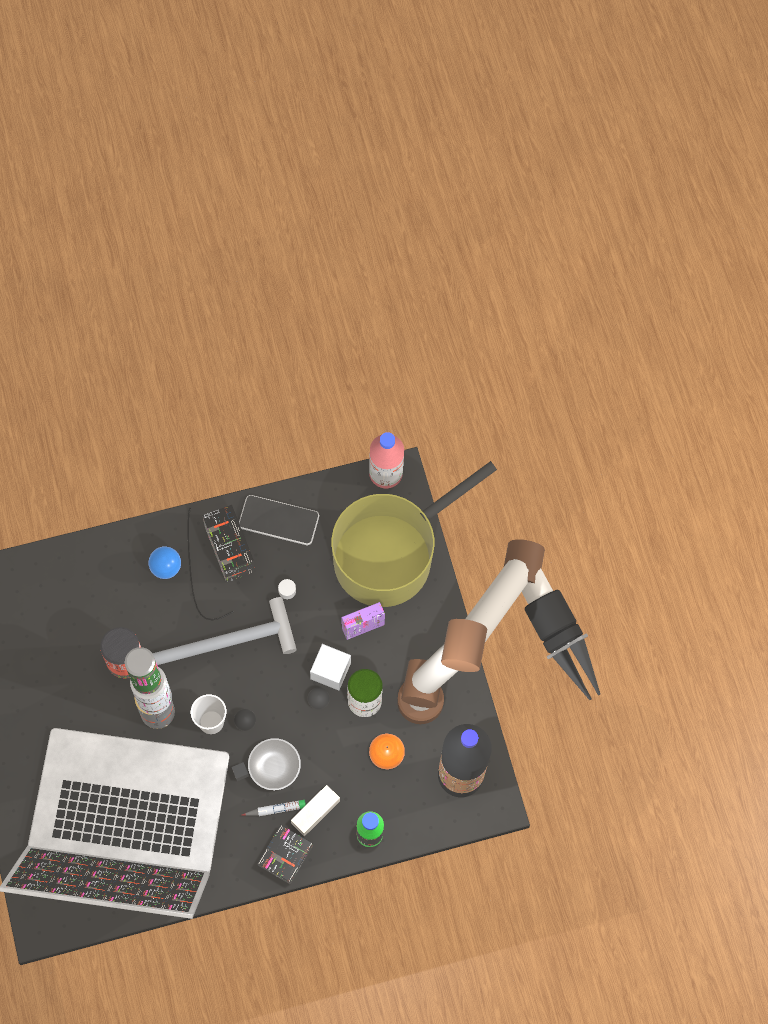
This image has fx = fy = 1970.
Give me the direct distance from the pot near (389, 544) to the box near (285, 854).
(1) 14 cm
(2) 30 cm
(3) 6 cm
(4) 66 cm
(4) 66 cm
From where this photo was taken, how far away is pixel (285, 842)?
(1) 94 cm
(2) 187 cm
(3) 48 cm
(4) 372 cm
(4) 372 cm
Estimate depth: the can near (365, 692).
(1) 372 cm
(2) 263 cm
(1) 372 cm
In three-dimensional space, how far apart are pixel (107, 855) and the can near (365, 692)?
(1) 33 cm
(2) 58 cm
(2) 58 cm
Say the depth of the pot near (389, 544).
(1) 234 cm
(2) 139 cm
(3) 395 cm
(3) 395 cm
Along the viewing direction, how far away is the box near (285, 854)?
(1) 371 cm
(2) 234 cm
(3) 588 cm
(1) 371 cm
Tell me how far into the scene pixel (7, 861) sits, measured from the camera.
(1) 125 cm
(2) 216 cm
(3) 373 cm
(3) 373 cm
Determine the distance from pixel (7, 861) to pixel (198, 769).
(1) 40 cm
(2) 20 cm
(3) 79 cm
(1) 40 cm
